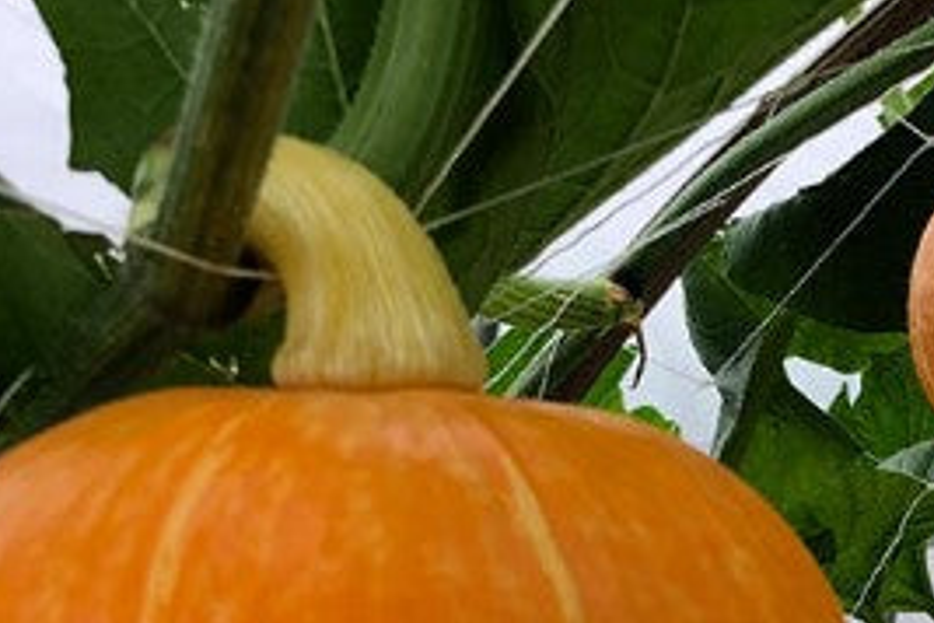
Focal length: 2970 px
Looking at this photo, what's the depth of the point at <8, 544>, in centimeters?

35.3

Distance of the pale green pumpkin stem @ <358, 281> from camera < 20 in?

Yes

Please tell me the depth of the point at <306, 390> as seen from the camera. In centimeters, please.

36.7

